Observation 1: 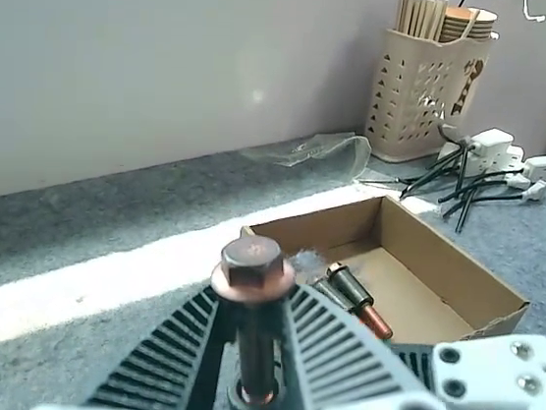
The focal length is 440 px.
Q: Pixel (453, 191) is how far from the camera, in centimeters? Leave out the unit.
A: 54.5
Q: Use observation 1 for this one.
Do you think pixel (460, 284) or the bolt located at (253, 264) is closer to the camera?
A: bolt located at (253, 264)
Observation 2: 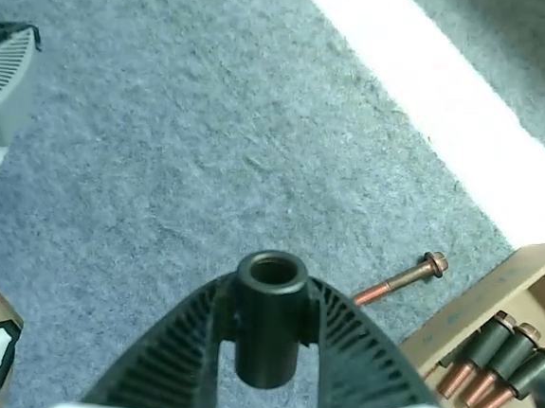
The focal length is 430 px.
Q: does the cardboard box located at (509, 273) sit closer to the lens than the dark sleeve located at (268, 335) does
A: No
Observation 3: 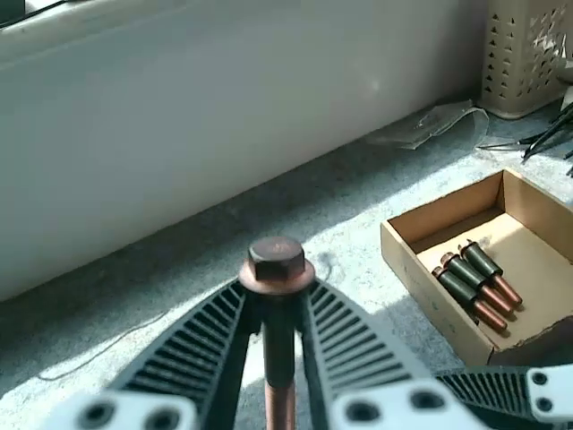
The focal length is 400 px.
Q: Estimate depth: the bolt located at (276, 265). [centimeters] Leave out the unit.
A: 11.3
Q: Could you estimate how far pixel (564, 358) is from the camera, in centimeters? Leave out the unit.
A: 31.5
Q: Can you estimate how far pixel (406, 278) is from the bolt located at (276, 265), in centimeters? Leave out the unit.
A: 29.1
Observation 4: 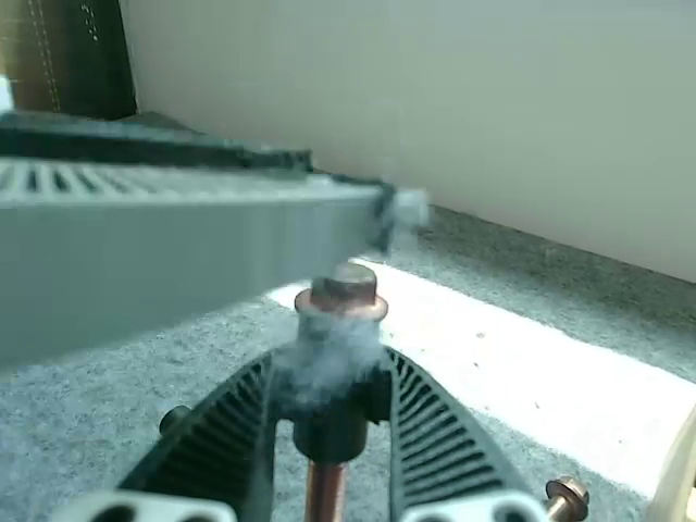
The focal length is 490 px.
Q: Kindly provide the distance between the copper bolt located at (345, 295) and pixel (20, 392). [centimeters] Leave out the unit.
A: 25.8
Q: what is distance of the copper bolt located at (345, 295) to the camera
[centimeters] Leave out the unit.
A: 10.7
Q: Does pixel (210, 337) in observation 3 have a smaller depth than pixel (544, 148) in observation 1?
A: Yes
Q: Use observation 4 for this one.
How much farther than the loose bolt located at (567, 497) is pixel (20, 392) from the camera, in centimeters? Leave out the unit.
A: 4.8
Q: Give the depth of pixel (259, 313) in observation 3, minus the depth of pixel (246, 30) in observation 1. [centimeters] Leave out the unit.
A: -38.3
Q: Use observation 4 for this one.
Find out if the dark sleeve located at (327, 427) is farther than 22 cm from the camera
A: No
